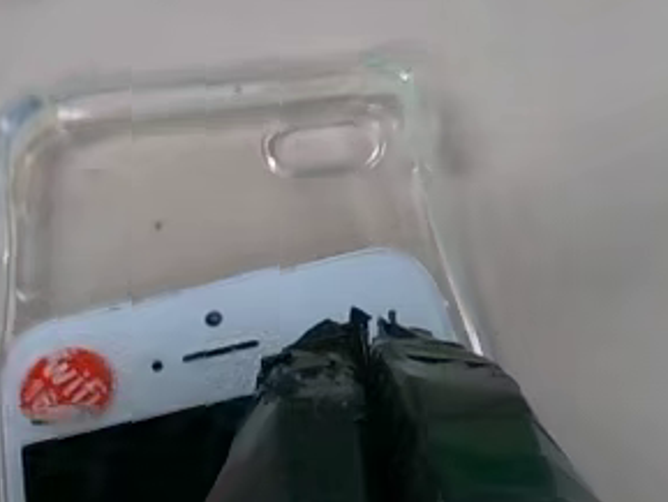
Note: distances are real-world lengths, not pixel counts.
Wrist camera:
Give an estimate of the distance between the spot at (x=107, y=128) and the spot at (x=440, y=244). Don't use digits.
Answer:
five centimetres
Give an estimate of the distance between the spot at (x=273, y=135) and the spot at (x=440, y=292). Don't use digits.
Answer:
three centimetres
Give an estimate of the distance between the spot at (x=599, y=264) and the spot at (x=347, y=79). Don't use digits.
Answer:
four centimetres
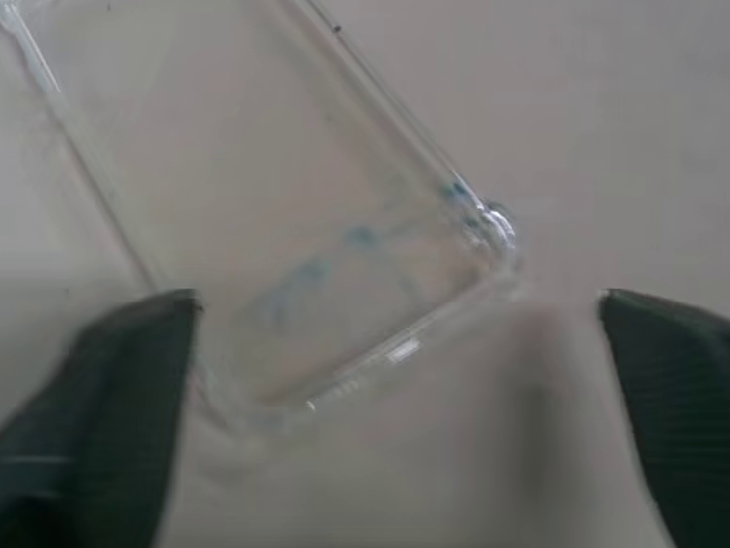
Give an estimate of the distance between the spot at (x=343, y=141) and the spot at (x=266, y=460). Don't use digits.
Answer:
six centimetres
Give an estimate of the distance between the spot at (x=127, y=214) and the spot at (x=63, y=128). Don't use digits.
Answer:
three centimetres
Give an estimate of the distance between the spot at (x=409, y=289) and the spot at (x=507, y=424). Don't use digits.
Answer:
three centimetres
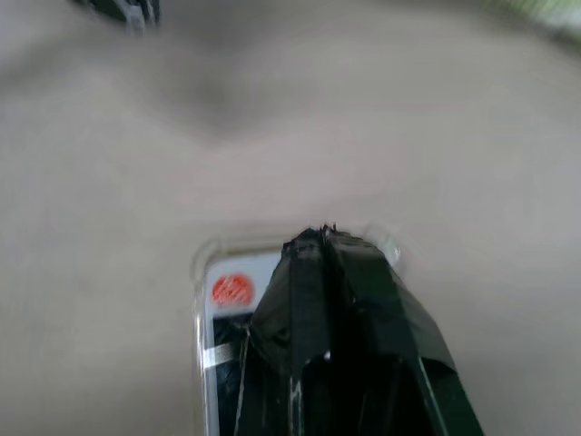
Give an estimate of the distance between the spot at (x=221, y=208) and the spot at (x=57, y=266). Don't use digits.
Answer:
five centimetres
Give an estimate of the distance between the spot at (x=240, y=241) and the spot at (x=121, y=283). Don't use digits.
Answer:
four centimetres
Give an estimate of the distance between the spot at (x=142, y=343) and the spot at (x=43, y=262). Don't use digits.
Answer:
four centimetres
